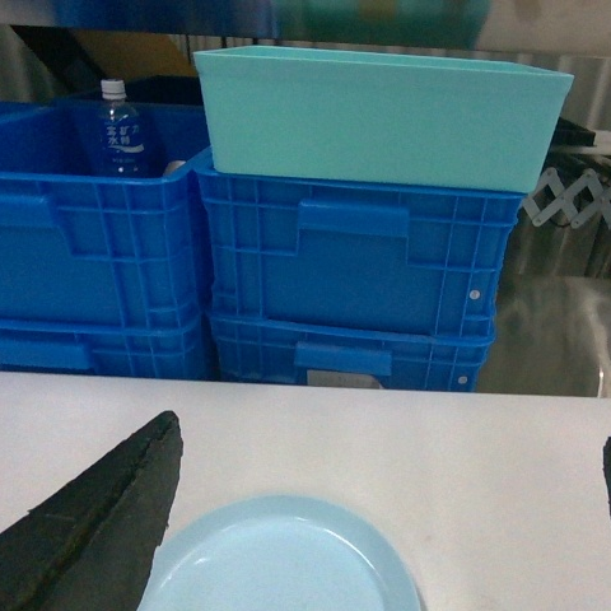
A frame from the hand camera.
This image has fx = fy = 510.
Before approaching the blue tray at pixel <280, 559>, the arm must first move 2 inches to the left and 10 inches down.
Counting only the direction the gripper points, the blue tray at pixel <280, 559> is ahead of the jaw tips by 6 inches.
